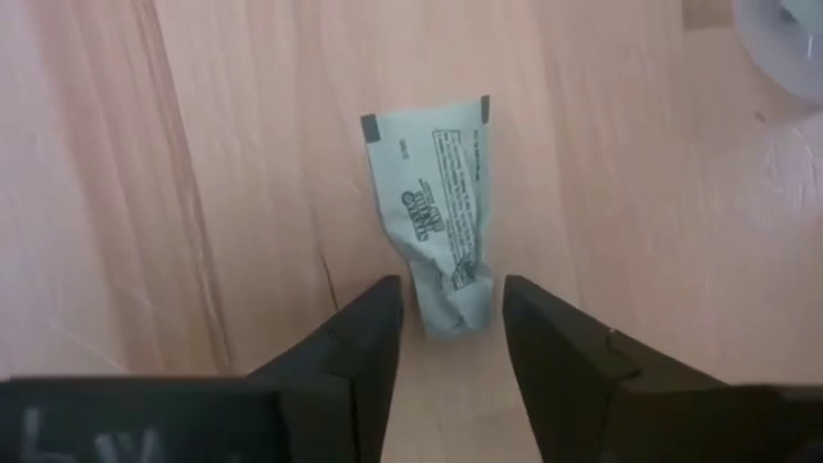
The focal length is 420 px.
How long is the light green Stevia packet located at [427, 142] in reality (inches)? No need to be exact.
About 2 inches.
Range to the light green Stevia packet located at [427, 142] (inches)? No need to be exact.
About 4 inches.
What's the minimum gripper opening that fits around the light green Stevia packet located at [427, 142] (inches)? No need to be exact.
About 1 inch.
